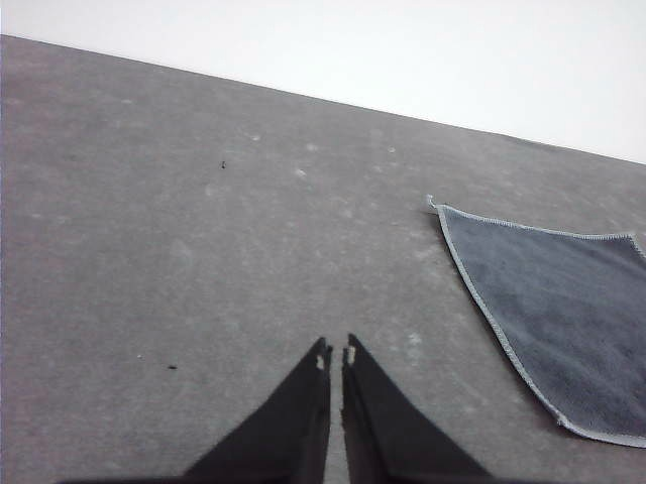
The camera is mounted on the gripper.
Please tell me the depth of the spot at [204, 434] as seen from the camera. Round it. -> 0.22 m
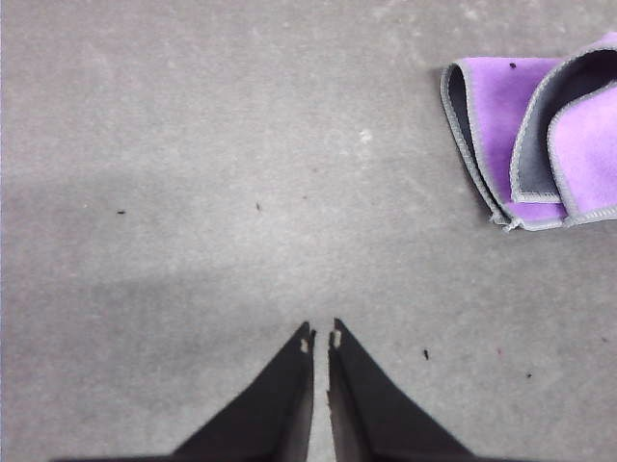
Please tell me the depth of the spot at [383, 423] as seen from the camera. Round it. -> 0.08 m
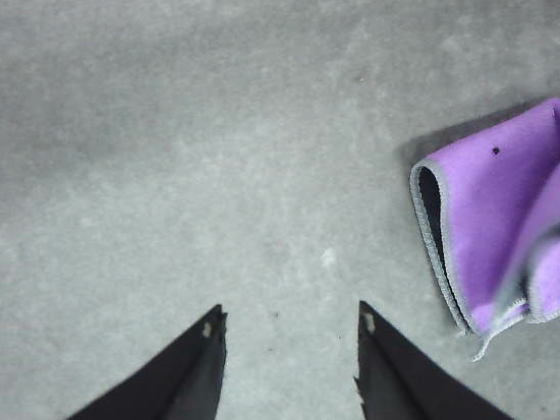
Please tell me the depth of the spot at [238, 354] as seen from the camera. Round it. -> 0.26 m
